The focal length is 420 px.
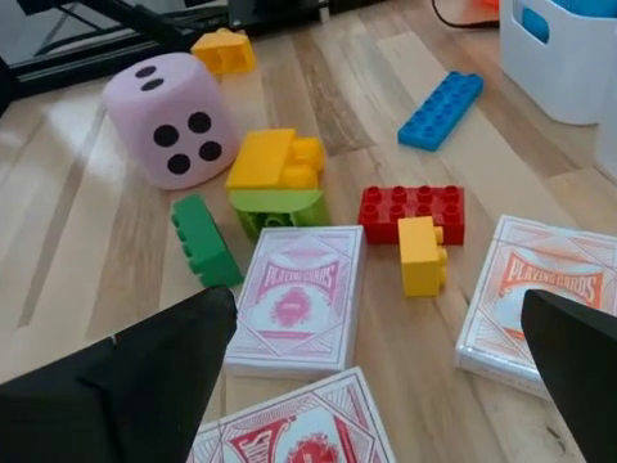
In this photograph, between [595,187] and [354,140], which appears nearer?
[595,187]

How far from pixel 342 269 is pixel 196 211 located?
10.7 cm

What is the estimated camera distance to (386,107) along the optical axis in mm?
367

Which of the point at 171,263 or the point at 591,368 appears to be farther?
the point at 171,263

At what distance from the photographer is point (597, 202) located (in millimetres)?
246

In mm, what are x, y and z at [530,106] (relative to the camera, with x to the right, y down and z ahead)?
(178, -101, 323)

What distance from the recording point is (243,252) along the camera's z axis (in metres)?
0.287

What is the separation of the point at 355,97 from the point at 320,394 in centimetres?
28.5

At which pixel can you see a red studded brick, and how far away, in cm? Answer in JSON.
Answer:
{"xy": [410, 210], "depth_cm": 25.3}

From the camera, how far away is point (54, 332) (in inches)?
10.92

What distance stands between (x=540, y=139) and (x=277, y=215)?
0.658 ft

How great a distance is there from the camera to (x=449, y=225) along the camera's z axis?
240 millimetres

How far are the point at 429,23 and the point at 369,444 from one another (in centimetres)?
44.7

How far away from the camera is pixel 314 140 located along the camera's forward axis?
0.311 metres

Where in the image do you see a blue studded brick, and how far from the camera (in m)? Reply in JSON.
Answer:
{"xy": [441, 109], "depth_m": 0.327}

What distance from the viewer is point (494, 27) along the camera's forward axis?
0.421m

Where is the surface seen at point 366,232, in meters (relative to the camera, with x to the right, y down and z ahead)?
(0.037, 0.000, 0.260)

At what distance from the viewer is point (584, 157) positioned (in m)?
0.274

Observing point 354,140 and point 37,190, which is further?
point 37,190
